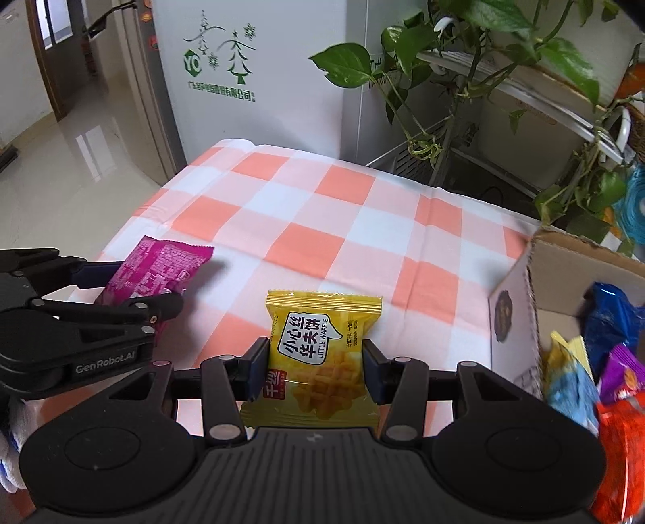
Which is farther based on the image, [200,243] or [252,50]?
[252,50]

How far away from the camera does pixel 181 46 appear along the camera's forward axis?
1.329 ft

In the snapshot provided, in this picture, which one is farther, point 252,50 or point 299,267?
point 252,50

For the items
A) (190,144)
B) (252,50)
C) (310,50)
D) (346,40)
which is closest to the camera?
(346,40)

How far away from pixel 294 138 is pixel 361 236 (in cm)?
20.6

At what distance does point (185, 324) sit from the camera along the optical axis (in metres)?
0.212

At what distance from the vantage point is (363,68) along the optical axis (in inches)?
8.26

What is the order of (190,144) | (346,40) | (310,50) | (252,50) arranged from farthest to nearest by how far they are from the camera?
(190,144), (252,50), (310,50), (346,40)

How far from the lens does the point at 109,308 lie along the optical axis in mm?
125

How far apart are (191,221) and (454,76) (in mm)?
300

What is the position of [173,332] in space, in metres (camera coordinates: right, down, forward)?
(-0.105, 0.043, 0.207)

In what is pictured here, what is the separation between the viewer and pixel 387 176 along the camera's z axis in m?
0.342

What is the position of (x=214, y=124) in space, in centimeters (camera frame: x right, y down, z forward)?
(-18.9, -28.9, 50.3)

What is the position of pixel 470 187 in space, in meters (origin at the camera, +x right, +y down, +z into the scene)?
(0.395, -0.223, 0.661)

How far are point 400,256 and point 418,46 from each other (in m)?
0.200

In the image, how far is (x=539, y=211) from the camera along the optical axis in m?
0.240

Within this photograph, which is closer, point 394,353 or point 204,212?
point 394,353

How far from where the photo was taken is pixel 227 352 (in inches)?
7.85

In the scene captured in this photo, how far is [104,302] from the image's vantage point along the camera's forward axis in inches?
7.02

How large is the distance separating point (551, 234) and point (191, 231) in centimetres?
30.5

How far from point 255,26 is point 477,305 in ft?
1.342

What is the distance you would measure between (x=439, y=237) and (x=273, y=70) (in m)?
0.291

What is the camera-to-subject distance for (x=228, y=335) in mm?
207
